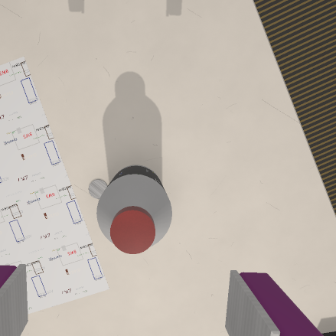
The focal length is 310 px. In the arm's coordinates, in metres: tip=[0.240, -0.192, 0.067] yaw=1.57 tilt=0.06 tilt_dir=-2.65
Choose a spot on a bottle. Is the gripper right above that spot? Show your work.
Bottle: pixel (132, 219)
Spot straight below the gripper: (133, 224)
Offset right in the image: about 0.000 m
Offset up in the image: about 0.003 m
Image right, in the arm's axes = (cos(yaw), sin(yaw)) = (cos(1.57), sin(1.57)) = (0.001, 1.000)
Image up, in the arm's axes = (-sin(yaw), cos(yaw)) = (-1.000, 0.001)
Move = offset right * image right + offset up * image up = 0.000 * (0.001, 1.000) + 0.003 * (-1.000, 0.001) = (-0.003, 0.000) m
Goal = tip + move = (0.240, -0.192) + (-0.003, 0.000) = (0.237, -0.192) m
Length of the move = sqrt((-0.003)^2 + 0.000^2) = 0.003 m
Lined up (within 0.02 m)? 0.003 < 0.02, so yes
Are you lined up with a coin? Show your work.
Coin: pixel (97, 188)
Spot straight below the gripper: (133, 224)
Offset right in the image: about -0.047 m
Offset up in the image: about -0.004 m
Image right, in the arm's axes = (cos(yaw), sin(yaw)) = (cos(1.57), sin(1.57)) = (0.001, 1.000)
Image up, in the arm's axes = (-sin(yaw), cos(yaw)) = (-1.000, 0.001)
Move = offset right * image right + offset up * image up = -0.047 * (0.001, 1.000) + (-0.004) * (-1.000, 0.001) = (0.004, -0.047) m
Goal = tip + move = (0.240, -0.192) + (0.004, -0.047) = (0.244, -0.239) m
Length of the move = sqrt(0.004^2 + (-0.047)^2) = 0.047 m
Lined up (within 0.02 m)? 0.047 >= 0.02, so no
